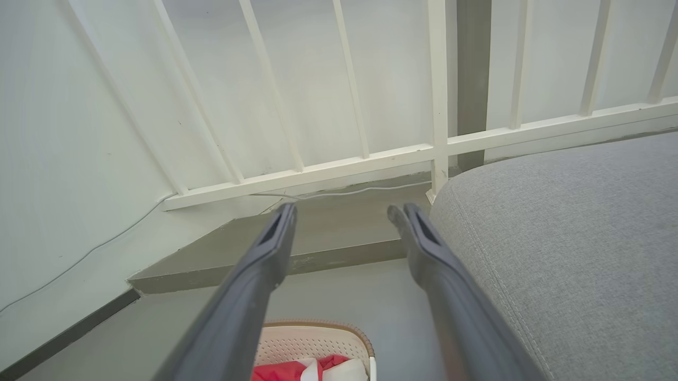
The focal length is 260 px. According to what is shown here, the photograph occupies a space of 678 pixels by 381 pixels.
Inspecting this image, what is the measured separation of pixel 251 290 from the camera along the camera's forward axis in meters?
0.069

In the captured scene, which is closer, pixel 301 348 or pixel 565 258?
pixel 565 258

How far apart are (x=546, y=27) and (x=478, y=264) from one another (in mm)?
715

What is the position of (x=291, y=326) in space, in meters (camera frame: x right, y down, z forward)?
(-0.089, 0.257, 0.471)

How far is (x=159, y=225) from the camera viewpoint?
0.809 meters

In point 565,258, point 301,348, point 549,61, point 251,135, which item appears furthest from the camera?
point 251,135

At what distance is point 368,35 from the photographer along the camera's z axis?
2.639 ft

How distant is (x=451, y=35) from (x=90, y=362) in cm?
140.6

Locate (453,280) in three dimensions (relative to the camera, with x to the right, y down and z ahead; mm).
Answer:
(32, 26, 71)

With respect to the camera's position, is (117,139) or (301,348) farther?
(117,139)

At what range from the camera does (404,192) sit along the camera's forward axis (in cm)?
86.8

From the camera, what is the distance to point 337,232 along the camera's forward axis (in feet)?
2.525

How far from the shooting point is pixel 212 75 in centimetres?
83.3

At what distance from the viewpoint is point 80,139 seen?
0.628 m

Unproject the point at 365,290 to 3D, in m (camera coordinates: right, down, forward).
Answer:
(0.067, 0.260, 0.652)

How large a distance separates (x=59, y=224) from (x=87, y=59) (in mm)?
429

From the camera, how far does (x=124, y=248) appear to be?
0.756 m

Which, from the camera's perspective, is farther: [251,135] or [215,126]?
[251,135]

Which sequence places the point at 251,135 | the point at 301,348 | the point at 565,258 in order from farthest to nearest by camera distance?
the point at 251,135 > the point at 301,348 > the point at 565,258

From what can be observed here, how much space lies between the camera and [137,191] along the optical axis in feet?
2.446

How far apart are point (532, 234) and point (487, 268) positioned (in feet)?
0.203

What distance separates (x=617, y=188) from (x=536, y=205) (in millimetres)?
88

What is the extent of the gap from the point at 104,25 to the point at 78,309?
79.4cm
